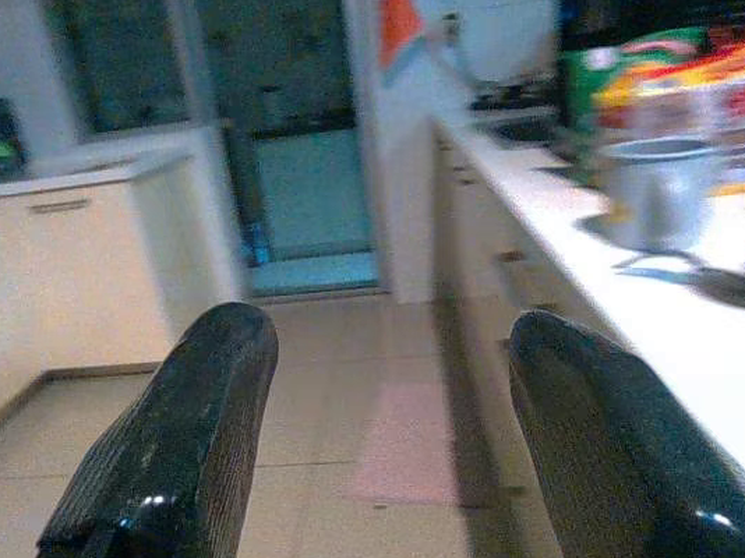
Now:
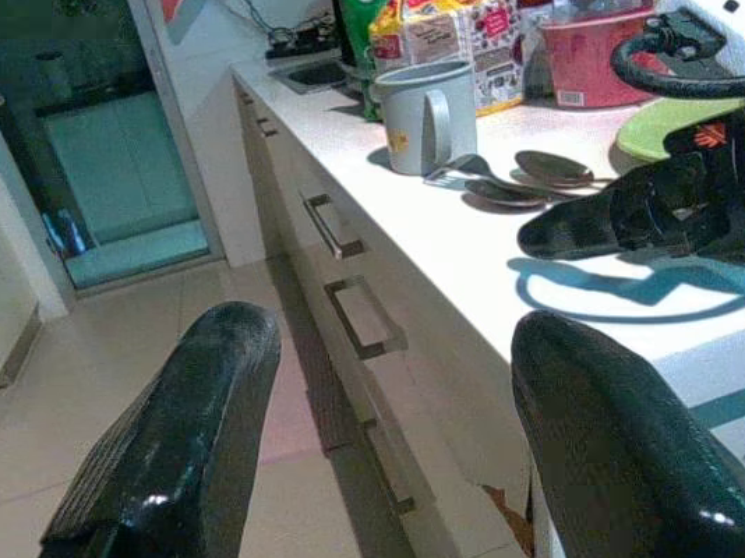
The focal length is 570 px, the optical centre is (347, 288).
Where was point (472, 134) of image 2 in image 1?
[705, 217]
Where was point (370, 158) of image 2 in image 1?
[582, 224]
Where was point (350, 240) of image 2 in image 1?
[543, 302]
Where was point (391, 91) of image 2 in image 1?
[621, 163]
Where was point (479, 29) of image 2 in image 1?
[724, 108]
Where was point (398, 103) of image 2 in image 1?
[626, 176]
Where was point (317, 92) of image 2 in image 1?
[522, 149]
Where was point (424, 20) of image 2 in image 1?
[663, 93]
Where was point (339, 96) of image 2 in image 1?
[547, 156]
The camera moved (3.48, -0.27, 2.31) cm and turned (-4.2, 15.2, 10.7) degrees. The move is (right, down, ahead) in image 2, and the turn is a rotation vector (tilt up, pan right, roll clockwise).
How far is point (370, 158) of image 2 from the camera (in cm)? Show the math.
Same point in image 1: (582, 224)
Lens distortion: small
Corrected for the turn = (582, 224) rotated by (4.2, -15.2, -10.7) degrees = (403, 160)
Disparity in x = 403 − 370 = 33 px
Pixels from centre = 403 − 347 = 56 px
Depth = (focal length × move right − pixels from centre × move ahead) / disparity = (570 × 3.48 − 56 × 2.31) / 33 = (1983.6 − 129.36) / 33 = 1854.24 / 33 = 56.2 cm
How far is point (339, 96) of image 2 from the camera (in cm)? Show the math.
Same point in image 1: (547, 156)
Lens distortion: small
Corrected for the turn = (547, 156) rotated by (4.2, -15.2, -10.7) degrees = (361, 99)
Disparity in x = 361 − 339 = 22 px
Pixels from centre = 361 − 347 = 14 px
Depth = (focal length × move right − pixels from centre × move ahead) / disparity = (570 × 3.48 − 14 × 2.31) / 22 = (1983.6 − 32.34) / 22 = 1951.26 / 22 = 88.7 cm
